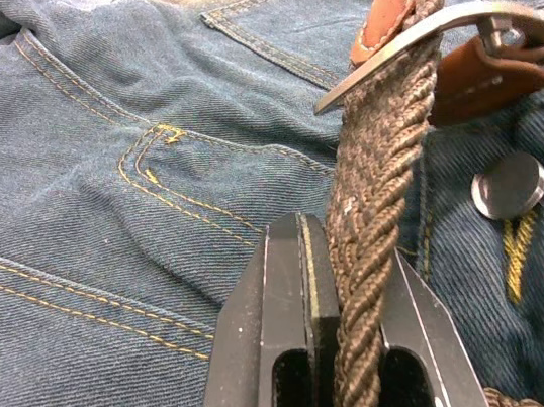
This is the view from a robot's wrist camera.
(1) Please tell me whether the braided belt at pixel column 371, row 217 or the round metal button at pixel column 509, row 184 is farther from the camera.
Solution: the round metal button
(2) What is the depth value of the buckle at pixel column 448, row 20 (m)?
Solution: approx. 0.067 m
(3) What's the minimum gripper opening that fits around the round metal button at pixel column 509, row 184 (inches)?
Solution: approx. 0.6 in
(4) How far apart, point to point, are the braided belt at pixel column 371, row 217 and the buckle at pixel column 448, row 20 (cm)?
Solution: approx. 3.7 cm
